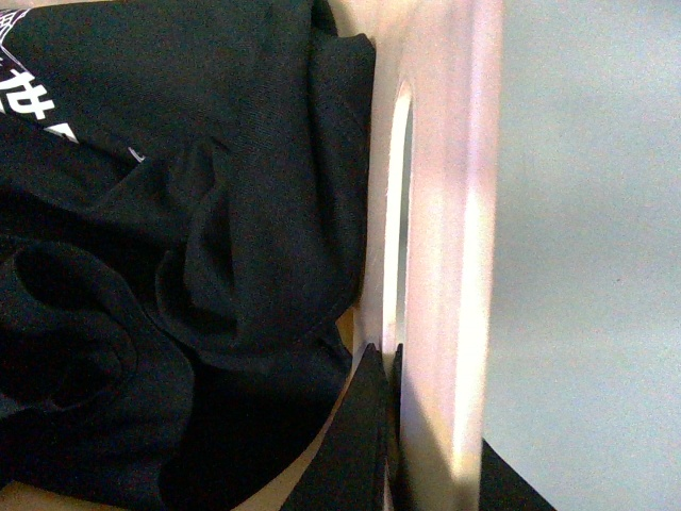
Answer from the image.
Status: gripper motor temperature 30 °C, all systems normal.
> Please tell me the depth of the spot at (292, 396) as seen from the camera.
0.203 m.
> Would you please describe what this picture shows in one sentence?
A dark gripper is at the slotted edge of a whitish wall, with crumpled black cloth bearing white printed markings on the left and a plain pale grey surface on the right.
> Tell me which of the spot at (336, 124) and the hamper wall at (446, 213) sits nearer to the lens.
The hamper wall at (446, 213).
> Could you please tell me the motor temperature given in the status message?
The motor temperature is 30 °C.
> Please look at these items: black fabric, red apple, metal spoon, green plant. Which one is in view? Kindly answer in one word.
Fabric
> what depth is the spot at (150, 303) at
0.201 m.
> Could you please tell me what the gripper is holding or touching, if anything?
The white wall's edge
